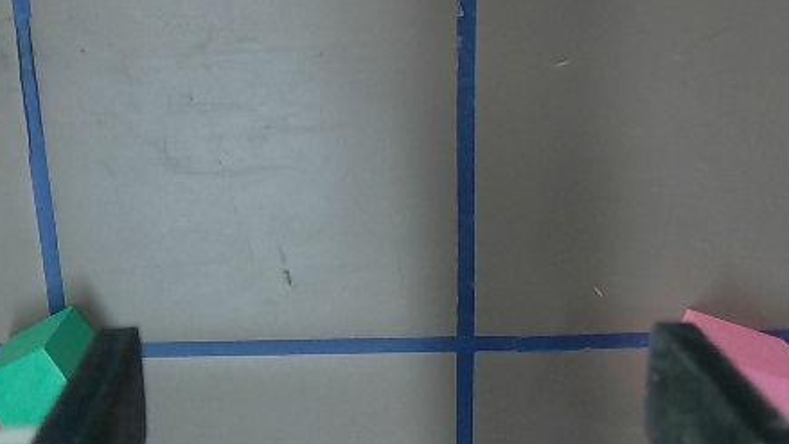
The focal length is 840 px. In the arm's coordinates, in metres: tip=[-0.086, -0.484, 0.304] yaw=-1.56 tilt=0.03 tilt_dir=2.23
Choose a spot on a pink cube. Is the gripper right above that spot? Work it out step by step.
Pink cube: pixel (764, 358)
Spot straight below the gripper: (382, 81)
Error right in the image ~ 0.200 m
Error up in the image ~ -0.144 m
Image right, in the arm's axes = (cos(yaw), sin(yaw)) = (cos(-1.56), sin(-1.56)) = (0.011, -1.000)
Image up, in the arm's axes = (-sin(yaw), cos(yaw)) = (1.000, 0.011)
Move = error right * image right + error up * image up = 0.200 * (0.011, -1.000) + (-0.144) * (1.000, 0.011) = (-0.142, -0.202) m
New position = tip + move = (-0.086, -0.484) + (-0.142, -0.202) = (-0.228, -0.686) m
Length of the move = sqrt((-0.142)**2 + (-0.202)**2) = 0.247 m
Lined up (within 0.02 m)? 0.247 >= 0.02, so no
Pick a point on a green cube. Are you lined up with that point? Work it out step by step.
Green cube: pixel (22, 381)
Spot straight below the gripper: (382, 81)
Error right in the image ~ -0.193 m
Error up in the image ~ -0.151 m
Image right, in the arm's axes = (cos(yaw), sin(yaw)) = (cos(-1.56), sin(-1.56)) = (0.011, -1.000)
Image up, in the arm's axes = (-sin(yaw), cos(yaw)) = (1.000, 0.011)
Move = error right * image right + error up * image up = -0.193 * (0.011, -1.000) + (-0.151) * (1.000, 0.011) = (-0.153, 0.191) m
New position = tip + move = (-0.086, -0.484) + (-0.153, 0.191) = (-0.239, -0.293) m
Length of the move = sqrt((-0.153)**2 + 0.191**2) = 0.245 m
Lined up (within 0.02 m)? 0.245 >= 0.02, so no
